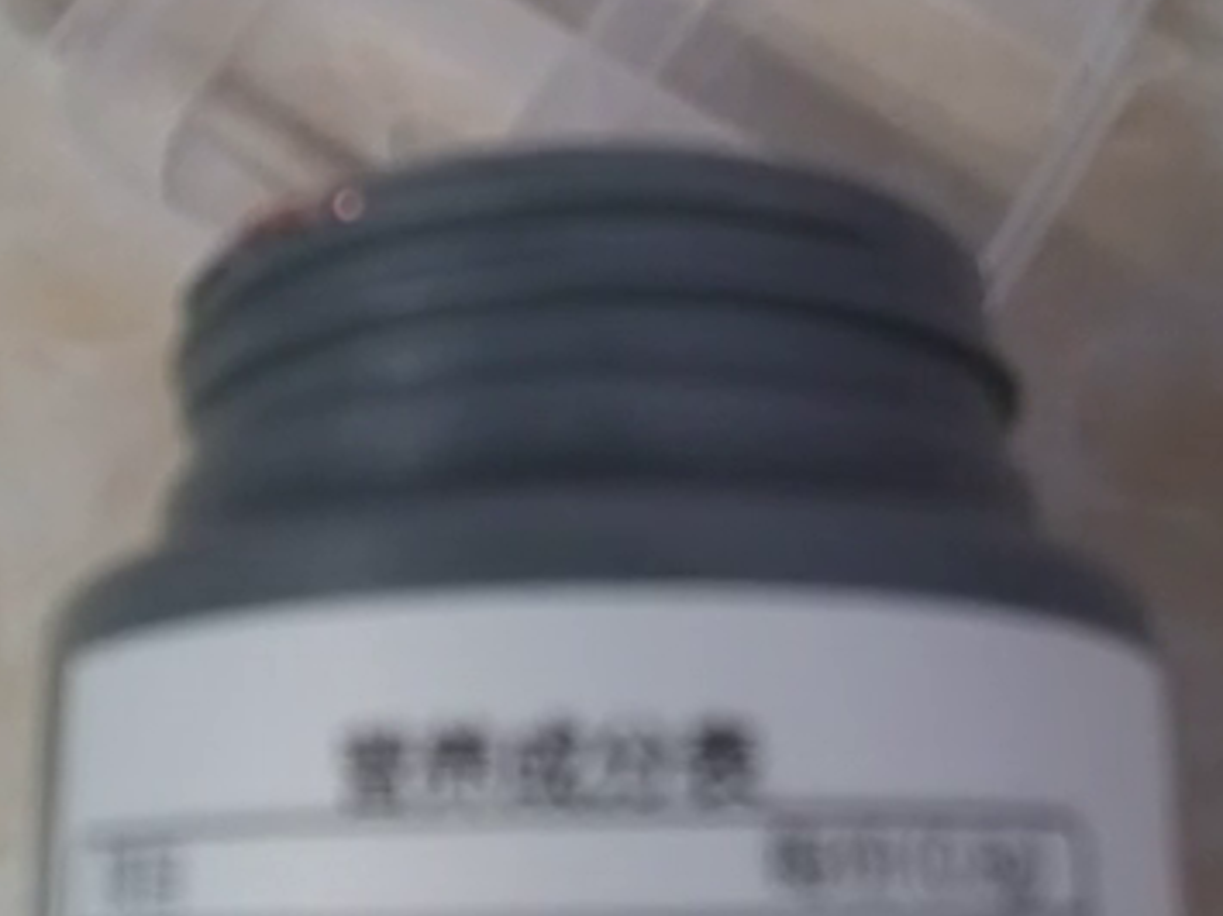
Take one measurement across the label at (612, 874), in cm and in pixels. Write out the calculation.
Real size: about 4.3 cm
Opposite edges: (53, 874), (1173, 874)
Apparent size = 1173 - 53 = 1120 px
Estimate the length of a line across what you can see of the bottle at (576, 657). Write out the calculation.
Real size: about 4.4 cm
Opposite edges: (56, 657), (1152, 657)
Apparent size = 1152 - 56 = 1096 px
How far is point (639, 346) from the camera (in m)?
0.068
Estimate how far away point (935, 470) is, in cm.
7.0
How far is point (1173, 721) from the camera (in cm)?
12.4
